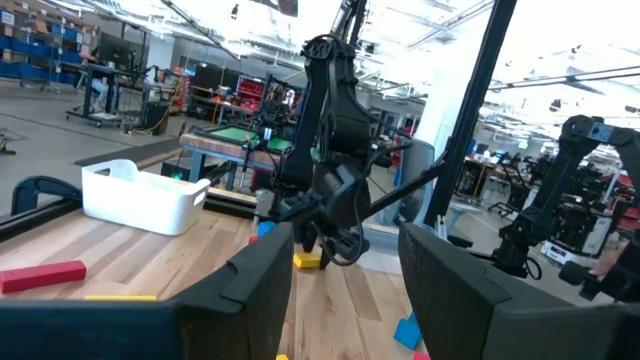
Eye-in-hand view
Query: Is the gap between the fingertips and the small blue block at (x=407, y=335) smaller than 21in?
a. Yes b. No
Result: a. Yes
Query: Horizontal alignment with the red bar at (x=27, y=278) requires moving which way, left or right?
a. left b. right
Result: a. left
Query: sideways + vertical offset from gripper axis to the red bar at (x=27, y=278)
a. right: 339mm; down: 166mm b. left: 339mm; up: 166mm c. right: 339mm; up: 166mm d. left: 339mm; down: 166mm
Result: d. left: 339mm; down: 166mm
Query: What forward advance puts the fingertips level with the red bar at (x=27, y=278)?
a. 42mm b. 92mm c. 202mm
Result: c. 202mm
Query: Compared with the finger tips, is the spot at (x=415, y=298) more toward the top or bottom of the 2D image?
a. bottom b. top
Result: a. bottom
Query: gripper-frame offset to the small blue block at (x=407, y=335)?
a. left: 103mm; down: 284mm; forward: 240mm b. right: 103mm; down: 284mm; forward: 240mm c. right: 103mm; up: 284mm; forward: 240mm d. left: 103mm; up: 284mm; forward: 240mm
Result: b. right: 103mm; down: 284mm; forward: 240mm
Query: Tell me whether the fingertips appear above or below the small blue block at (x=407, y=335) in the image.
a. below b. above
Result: b. above
